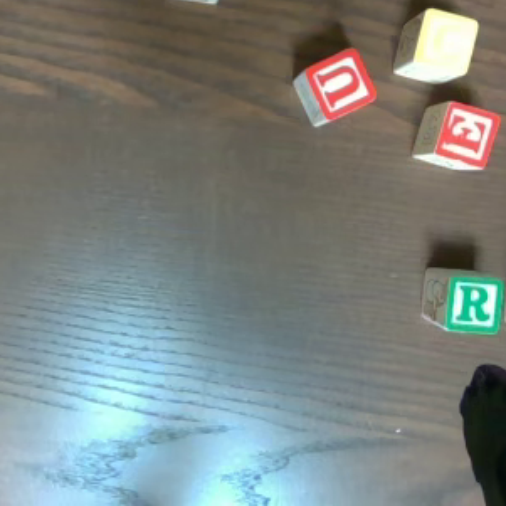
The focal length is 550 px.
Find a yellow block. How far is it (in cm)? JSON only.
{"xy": [448, 29], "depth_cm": 28.4}
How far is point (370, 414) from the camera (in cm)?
32.2
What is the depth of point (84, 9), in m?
0.309
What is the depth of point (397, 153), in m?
0.316
